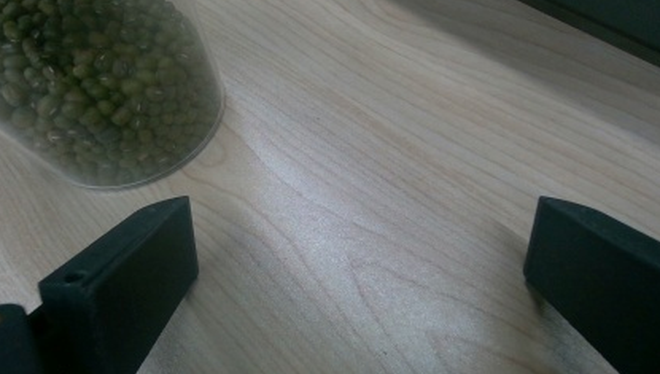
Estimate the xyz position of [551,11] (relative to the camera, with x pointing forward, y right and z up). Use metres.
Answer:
(0.124, 0.080, 0.064)

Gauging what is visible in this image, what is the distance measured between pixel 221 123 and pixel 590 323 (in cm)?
9.8

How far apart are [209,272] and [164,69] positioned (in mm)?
48

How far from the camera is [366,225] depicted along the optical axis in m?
0.087

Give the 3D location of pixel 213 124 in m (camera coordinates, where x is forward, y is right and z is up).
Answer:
(0.099, -0.033, 0.018)

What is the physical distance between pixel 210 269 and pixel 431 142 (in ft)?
0.223

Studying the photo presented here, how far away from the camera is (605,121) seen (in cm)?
10.2

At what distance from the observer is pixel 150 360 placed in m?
0.071

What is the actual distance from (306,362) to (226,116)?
0.232 ft

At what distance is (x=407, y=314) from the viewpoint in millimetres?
77

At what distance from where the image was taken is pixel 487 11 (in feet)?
0.416

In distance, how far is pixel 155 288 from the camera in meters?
0.060

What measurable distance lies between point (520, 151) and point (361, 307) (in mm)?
63

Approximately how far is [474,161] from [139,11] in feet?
0.287

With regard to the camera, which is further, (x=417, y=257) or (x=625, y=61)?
(x=625, y=61)

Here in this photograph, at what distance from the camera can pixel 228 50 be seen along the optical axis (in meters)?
0.117

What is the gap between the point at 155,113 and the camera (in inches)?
3.14

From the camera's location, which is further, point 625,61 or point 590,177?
point 625,61

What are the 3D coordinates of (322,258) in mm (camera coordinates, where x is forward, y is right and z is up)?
(83, -2, -17)

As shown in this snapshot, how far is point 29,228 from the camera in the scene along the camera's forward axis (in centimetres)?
8.8
